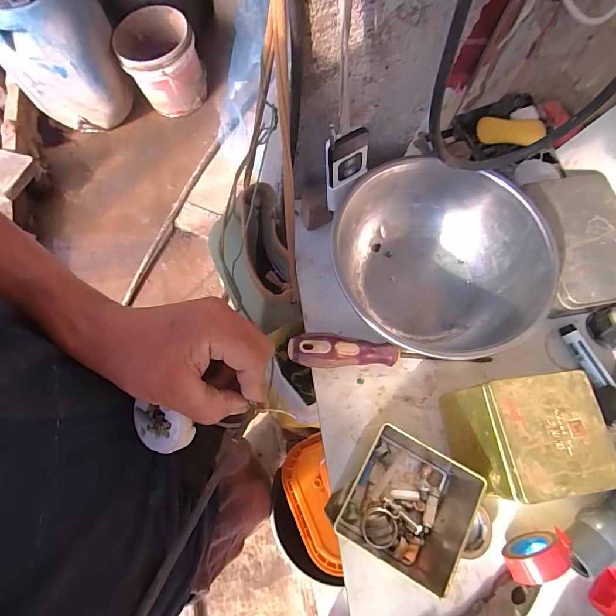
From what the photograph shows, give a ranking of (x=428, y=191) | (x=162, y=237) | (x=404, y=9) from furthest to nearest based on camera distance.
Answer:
(x=162, y=237) > (x=428, y=191) > (x=404, y=9)

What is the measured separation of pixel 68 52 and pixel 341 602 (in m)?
1.898

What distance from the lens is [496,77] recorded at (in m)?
0.605

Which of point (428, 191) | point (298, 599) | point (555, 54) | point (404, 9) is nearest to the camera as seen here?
point (404, 9)

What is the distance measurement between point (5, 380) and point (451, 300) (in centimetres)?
38.1

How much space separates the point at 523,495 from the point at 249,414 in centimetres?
19.8

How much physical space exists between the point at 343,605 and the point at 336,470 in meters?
0.640

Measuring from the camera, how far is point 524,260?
368 millimetres

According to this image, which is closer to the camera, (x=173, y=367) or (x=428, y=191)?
(x=173, y=367)

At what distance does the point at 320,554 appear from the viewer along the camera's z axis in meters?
0.674

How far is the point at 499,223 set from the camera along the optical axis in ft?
1.263

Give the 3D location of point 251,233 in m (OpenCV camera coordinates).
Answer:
(-0.077, -0.102, 0.517)

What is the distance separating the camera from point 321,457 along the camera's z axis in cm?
74.5

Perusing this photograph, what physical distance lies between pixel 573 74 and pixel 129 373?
63.8cm

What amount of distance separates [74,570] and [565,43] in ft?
2.495

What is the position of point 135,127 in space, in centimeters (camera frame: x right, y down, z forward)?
(-77.2, -80.6, 169.0)

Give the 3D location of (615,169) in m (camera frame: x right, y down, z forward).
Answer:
(0.350, -0.158, 0.430)

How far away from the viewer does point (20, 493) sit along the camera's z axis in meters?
0.204

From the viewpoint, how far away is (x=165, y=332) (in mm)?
249

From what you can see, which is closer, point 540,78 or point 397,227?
point 397,227

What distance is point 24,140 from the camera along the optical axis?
1.754m

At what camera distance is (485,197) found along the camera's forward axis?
377 mm

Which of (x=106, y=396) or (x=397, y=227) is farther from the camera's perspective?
(x=397, y=227)
